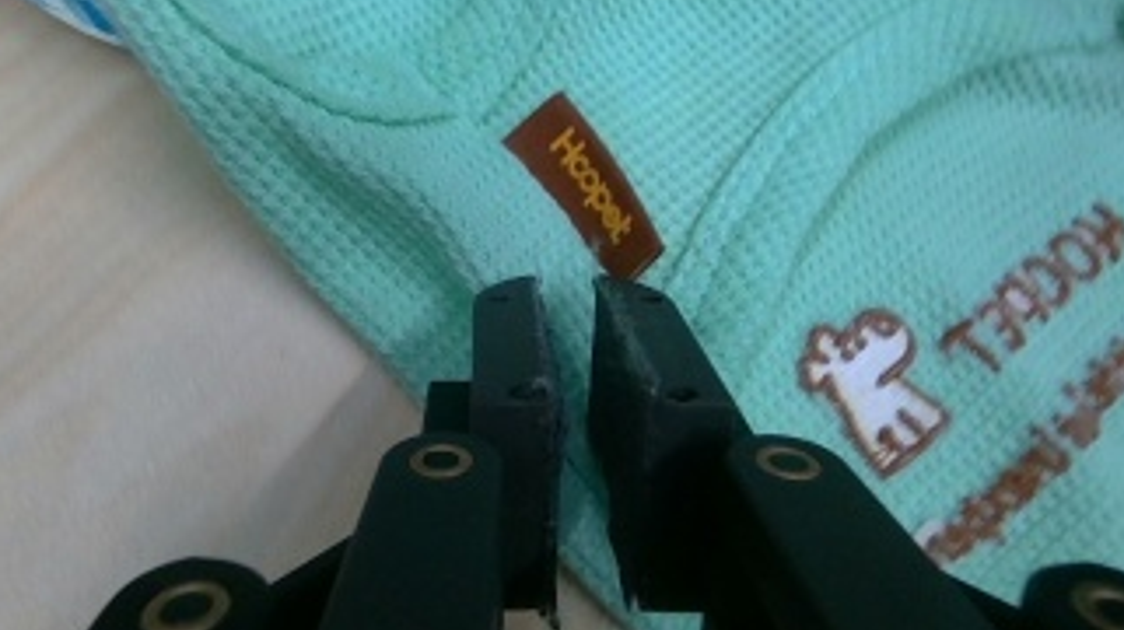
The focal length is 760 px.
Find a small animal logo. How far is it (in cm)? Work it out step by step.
Position in the image: (859, 355)
Edges: (829, 326), (930, 442)
Size in the image = √((930 − 829)² + (442 − 326)²) = 154 px
Real size ≈ 2.0 cm
Distance = focal length × real size / size in the image = 760 × 2.0 / 154 = 9.9 cm
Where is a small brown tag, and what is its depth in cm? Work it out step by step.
Position in the image: (558, 148)
Edges: (533, 116), (650, 264)
Size in the image = √((650 − 533)² + (264 − 116)²) = 189 px
Real size ≈ 2.7 cm
Distance = focal length × real size / size in the image = 760 × 2.7 / 189 = 10.9 cm
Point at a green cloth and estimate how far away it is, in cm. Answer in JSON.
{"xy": [880, 64], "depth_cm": 11.6}
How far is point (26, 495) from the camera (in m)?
0.105
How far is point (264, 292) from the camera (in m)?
0.117
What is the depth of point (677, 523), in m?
0.075
